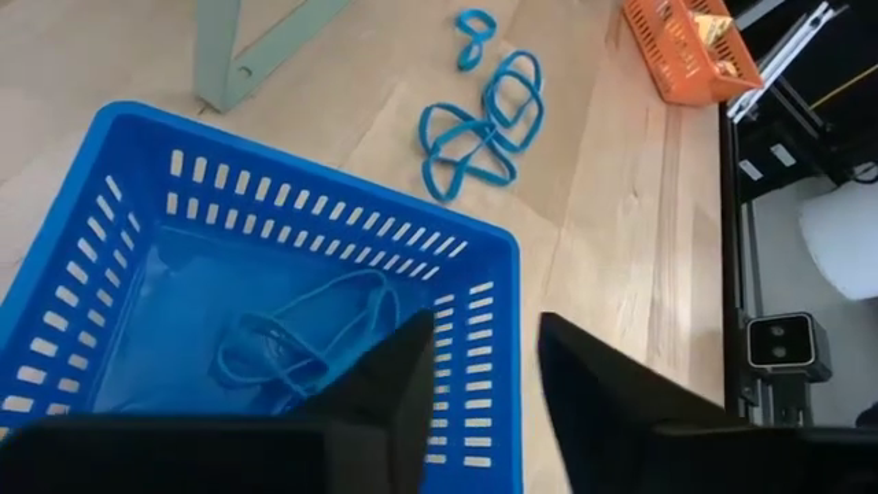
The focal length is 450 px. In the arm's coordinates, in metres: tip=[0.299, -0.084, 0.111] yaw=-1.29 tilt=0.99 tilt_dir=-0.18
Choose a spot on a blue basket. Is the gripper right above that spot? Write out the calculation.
Blue basket: at (180, 287)
Where the gripper would land: (324, 399)
Gap right in the image ≈ -0.064 m
Gap up in the image ≈ 0.036 m
Image right, in the arm's axes = (cos(yaw), sin(yaw)) = (cos(-1.29), sin(-1.29)) = (0.277, -0.961)
Image up, in the arm's axes = (-sin(yaw), cos(yaw)) = (0.961, 0.277)
Move = gap right × image right + gap up × image up = -0.064 × (0.277, -0.961) + 0.036 × (0.961, 0.277) = (0.017, 0.071) m
New position = tip + move = (0.299, -0.084) + (0.017, 0.071) = (0.316, -0.013) m
Distance to move = √(0.017² + 0.071²) = 0.073 m
Lined up (within 0.02 m)? 0.073 ≥ 0.02, so no
